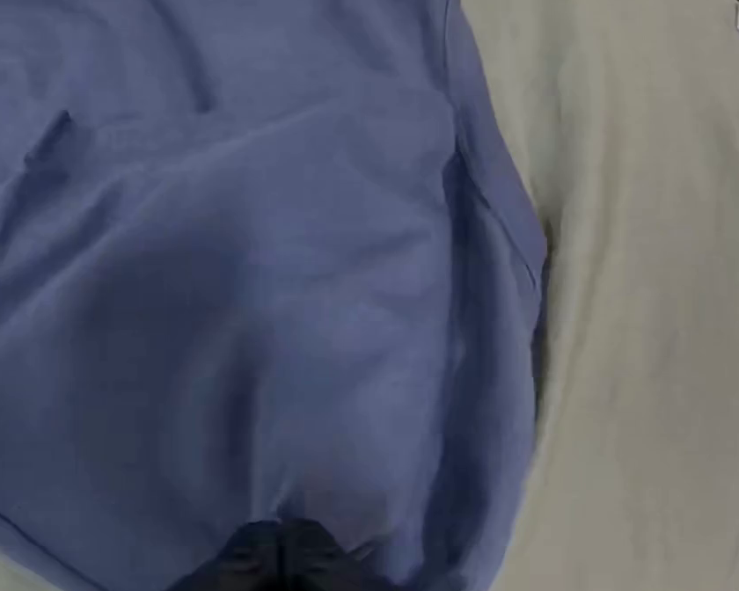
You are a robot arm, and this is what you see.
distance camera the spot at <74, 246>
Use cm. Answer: 16.2 centimetres.
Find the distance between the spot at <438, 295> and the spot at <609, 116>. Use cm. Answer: 13.6 centimetres.
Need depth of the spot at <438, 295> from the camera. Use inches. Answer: 6.9 inches.
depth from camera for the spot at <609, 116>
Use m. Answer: 0.221 metres.
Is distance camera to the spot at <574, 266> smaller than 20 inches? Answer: Yep.
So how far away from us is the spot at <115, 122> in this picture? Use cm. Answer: 18.3 centimetres.
